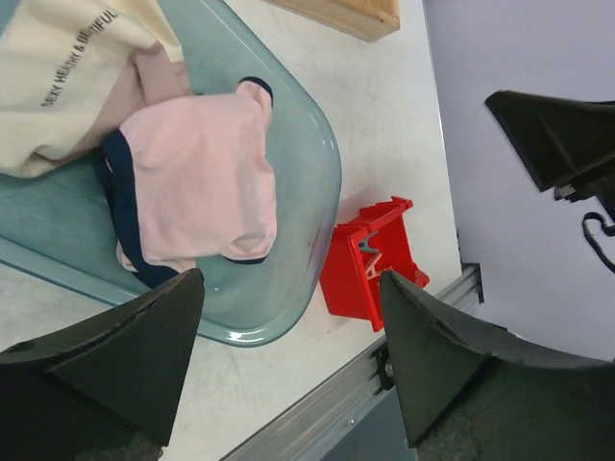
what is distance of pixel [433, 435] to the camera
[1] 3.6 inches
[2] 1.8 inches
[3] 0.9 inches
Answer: 1
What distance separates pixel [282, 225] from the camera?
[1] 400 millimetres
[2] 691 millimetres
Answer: 1
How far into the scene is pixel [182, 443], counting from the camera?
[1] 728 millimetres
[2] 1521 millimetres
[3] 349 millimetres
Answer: 3
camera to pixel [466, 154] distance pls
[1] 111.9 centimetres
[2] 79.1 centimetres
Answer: 2
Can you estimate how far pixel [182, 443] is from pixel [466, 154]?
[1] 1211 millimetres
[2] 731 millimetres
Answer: 2
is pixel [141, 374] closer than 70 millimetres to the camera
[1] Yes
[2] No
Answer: 2
